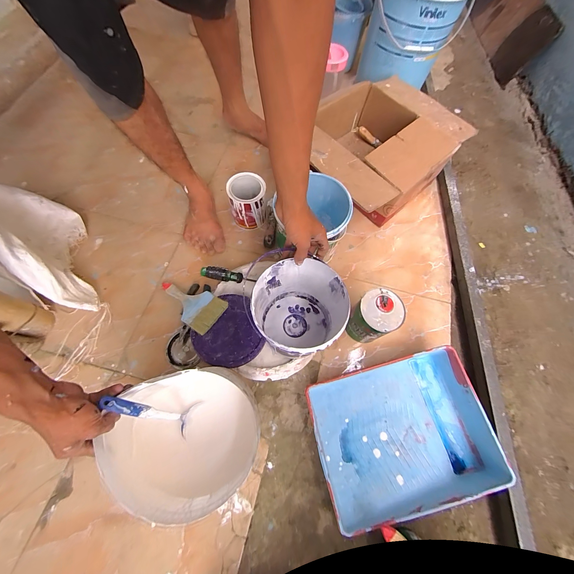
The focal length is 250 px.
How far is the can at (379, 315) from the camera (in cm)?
61.4
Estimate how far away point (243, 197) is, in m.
0.684
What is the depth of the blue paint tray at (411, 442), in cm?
55.1
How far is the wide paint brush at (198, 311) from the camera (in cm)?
64.4
